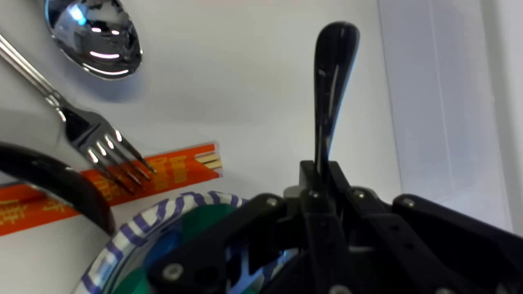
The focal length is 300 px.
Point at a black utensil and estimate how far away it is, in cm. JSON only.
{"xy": [31, 166], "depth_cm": 16.7}
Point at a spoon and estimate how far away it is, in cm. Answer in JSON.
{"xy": [90, 23], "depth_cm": 17.8}
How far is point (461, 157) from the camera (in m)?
0.41
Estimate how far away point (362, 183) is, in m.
0.32
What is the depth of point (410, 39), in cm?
36.1
